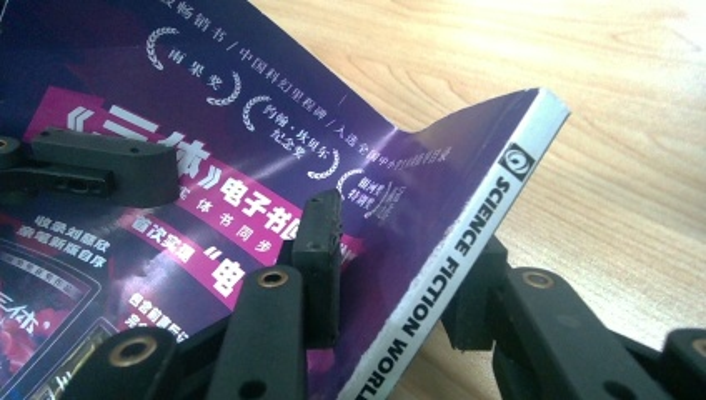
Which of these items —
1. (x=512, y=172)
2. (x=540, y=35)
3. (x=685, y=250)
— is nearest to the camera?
(x=512, y=172)

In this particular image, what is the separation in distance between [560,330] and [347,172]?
9.3 cm

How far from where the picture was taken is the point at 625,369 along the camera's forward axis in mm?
45

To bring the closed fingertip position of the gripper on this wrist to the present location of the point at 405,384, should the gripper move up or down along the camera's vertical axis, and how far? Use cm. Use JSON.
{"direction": "down", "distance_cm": 5.0}

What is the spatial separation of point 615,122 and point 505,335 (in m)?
0.116

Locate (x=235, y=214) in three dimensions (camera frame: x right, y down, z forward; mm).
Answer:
(-45, 6, 140)

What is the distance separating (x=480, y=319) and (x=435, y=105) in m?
0.117

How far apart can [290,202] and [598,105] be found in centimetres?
12.8

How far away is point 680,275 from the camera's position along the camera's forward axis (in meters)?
0.106

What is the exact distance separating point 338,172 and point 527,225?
0.070 meters

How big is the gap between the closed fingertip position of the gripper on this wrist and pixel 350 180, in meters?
0.025

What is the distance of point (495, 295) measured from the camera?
0.223ft

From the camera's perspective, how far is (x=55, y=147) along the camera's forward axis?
0.360ft

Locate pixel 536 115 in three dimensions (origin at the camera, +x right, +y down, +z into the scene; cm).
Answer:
(3.1, -1.4, 6.0)

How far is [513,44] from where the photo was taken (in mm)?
174

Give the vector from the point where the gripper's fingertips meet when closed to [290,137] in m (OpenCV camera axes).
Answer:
(-0.034, -0.031, 0.033)

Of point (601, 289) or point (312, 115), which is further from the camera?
point (312, 115)

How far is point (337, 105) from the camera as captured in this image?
15.0 cm

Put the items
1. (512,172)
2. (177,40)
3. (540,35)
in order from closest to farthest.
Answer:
(512,172) < (177,40) < (540,35)

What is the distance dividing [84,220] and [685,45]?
24.0cm

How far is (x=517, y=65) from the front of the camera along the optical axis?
166 mm

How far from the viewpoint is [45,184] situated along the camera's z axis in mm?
113

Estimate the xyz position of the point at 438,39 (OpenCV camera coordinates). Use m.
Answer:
(0.046, -0.085, 0.191)

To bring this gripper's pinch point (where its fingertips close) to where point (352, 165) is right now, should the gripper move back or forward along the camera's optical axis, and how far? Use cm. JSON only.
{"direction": "forward", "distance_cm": 2.4}

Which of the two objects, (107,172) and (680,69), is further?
(680,69)

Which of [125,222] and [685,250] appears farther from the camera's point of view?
[125,222]

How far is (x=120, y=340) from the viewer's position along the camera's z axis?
0.164 ft
